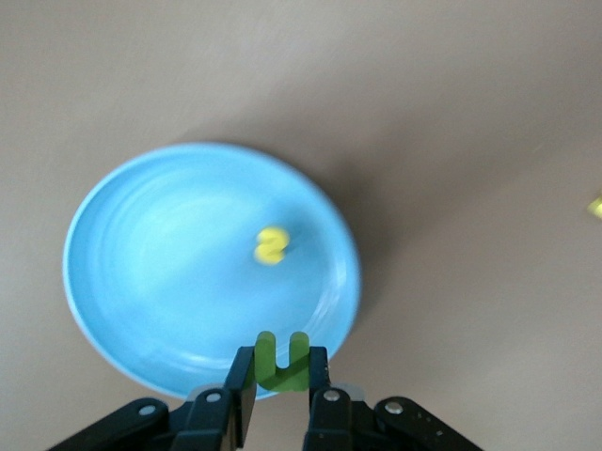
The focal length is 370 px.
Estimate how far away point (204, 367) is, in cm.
28.7
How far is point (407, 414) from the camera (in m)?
0.105
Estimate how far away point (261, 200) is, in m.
0.244
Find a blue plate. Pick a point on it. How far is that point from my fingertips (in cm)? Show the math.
Where the fingertips would meet: at (281, 367), depth ≈ 16.4 cm
Blue plate: at (170, 288), depth ≈ 26.8 cm
Ahead = object depth − fingertip depth = 26.8 − 16.4 = 10.4 cm
Right of the fingertips ≈ -8.8 cm
Down from the fingertips ≈ -1.9 cm
Total distance = √(ahead² + right² + down²) = √(10.4² + (-8.8)² + (-1.9)²) = 13.8 cm
